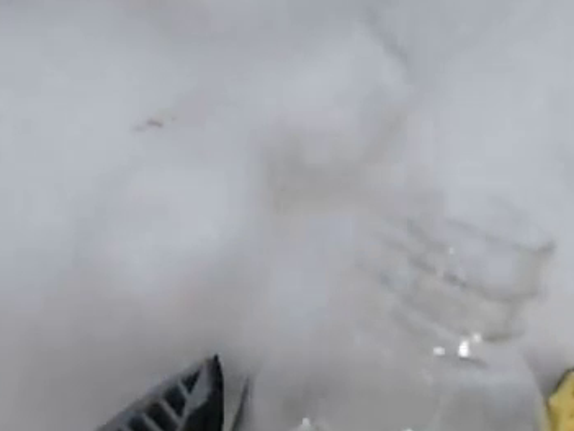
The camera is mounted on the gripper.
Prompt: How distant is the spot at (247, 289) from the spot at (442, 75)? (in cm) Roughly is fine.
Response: 4 cm

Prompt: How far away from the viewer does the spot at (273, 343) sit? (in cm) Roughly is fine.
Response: 12 cm

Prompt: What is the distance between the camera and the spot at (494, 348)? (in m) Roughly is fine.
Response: 0.11 m

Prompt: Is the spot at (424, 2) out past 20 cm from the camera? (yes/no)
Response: no

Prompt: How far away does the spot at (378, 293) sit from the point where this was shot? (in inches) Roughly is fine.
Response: 5 in

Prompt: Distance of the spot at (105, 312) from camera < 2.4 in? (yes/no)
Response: no

